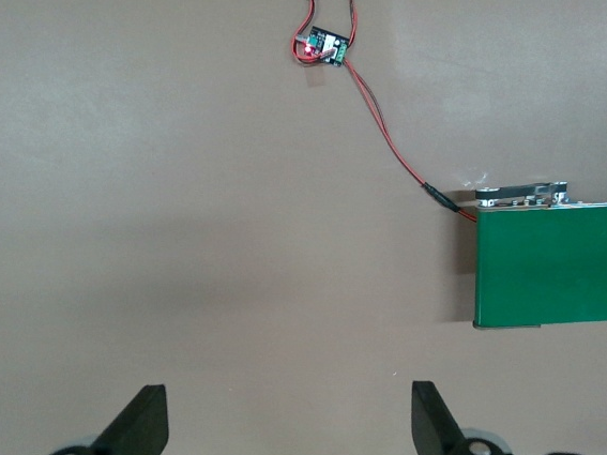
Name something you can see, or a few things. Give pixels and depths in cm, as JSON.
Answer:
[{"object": "dark green conveyor belt", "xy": [566, 264], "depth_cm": 49.1}, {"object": "small circuit board", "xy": [323, 48], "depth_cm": 51.8}]

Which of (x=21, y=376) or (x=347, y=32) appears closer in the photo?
(x=347, y=32)

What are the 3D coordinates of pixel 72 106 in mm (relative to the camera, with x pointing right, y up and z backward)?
(-305, 160, -558)

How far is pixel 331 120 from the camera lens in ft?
1.783

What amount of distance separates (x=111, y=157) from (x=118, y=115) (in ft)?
0.189

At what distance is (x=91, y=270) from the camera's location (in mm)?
601

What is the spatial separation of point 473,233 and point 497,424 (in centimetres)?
30.4

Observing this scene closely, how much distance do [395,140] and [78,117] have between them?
421 millimetres

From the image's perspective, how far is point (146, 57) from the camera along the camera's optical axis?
1.776 ft

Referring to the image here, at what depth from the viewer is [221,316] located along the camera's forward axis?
0.604 m

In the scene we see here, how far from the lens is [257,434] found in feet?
2.097

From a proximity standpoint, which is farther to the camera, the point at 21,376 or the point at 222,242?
the point at 21,376

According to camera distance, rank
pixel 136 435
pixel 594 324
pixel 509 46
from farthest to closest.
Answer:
pixel 594 324
pixel 509 46
pixel 136 435

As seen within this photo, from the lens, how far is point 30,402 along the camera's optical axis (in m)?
0.649

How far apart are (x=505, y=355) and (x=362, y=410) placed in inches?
8.99

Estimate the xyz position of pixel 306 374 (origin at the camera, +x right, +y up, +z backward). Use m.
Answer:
(0.005, -0.219, -0.615)

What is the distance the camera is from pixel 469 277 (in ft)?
1.881

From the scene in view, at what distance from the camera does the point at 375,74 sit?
0.529 m
